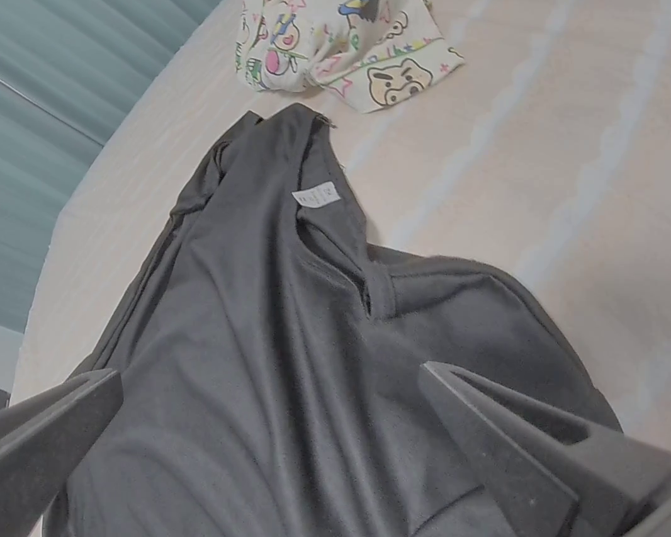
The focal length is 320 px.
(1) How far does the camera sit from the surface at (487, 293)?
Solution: 16.3 cm
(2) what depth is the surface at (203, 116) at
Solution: 47.3 cm
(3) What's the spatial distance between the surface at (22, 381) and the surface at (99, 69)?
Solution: 136.1 cm
